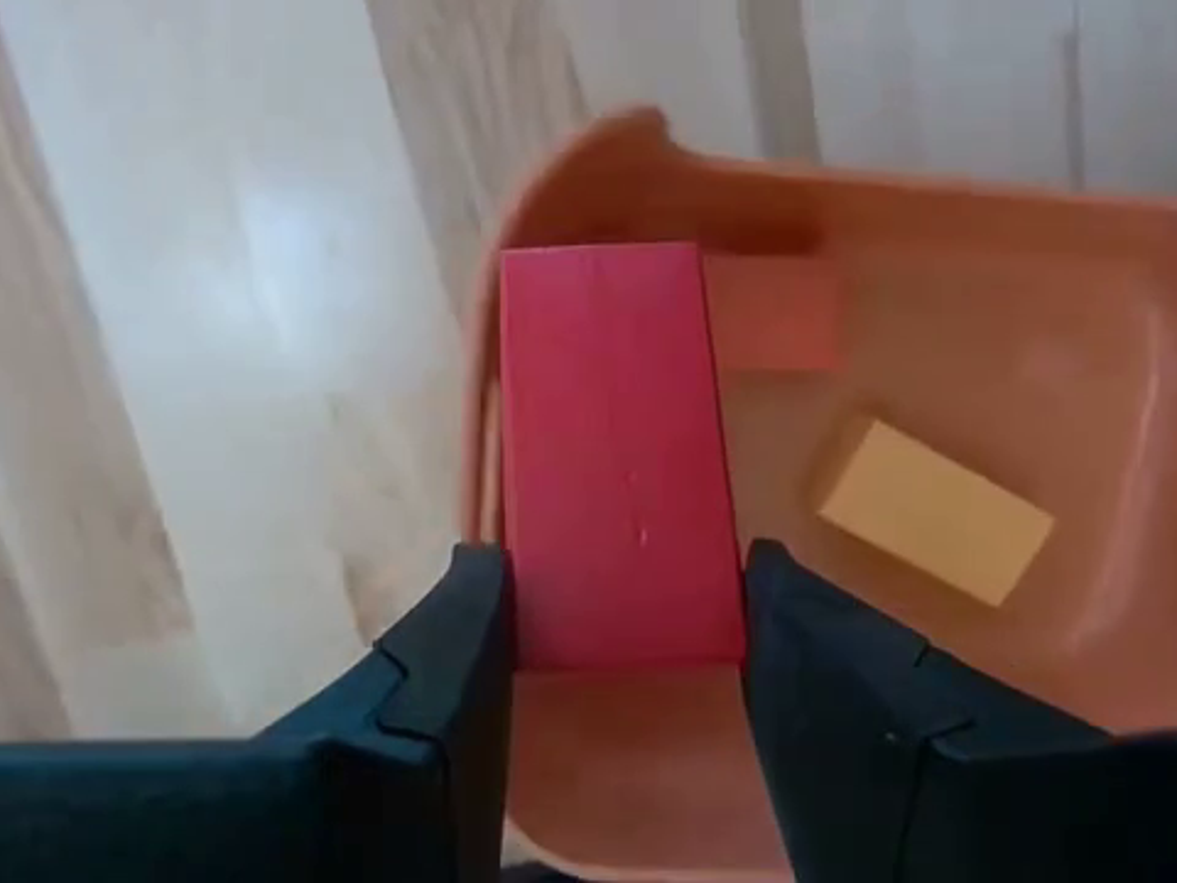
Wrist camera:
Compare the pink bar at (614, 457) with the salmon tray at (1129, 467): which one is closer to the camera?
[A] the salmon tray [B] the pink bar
B
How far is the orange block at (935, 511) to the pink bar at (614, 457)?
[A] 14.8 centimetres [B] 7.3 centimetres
A
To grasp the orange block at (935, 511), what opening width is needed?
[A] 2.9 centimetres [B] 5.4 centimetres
A
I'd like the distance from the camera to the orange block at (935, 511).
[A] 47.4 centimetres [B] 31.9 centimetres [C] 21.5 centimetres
C
